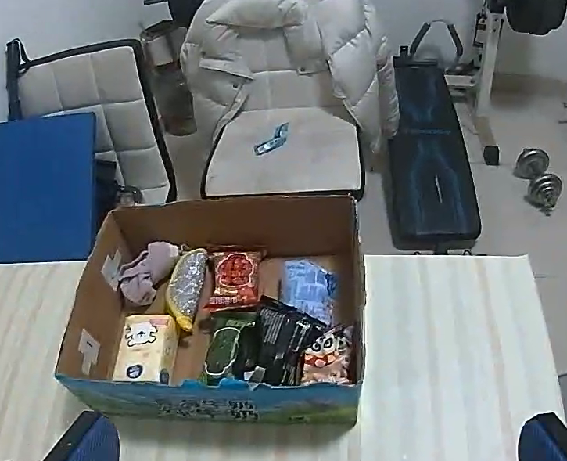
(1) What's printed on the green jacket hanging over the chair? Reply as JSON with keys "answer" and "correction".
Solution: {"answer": null, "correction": "The jacket over the chair is a pale off-white puffer, not green, and no print is visible on it."}
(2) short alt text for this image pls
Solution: Open cardboard box of packaged items on a table
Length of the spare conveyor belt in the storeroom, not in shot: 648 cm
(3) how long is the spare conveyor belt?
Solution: 648 cm
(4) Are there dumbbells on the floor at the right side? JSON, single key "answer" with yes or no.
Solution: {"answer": "yes"}
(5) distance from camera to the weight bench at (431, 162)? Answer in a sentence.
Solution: Measured from the camera, the weight bench at (431, 162) is 155.9 cm away.
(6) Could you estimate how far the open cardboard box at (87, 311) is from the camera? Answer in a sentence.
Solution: The camera sees the open cardboard box at (87, 311) at a depth of 54.8 cm.
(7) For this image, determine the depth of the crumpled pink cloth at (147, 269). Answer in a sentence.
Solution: From the viewpoint of this photo, the crumpled pink cloth at (147, 269) is 61.5 cm away.
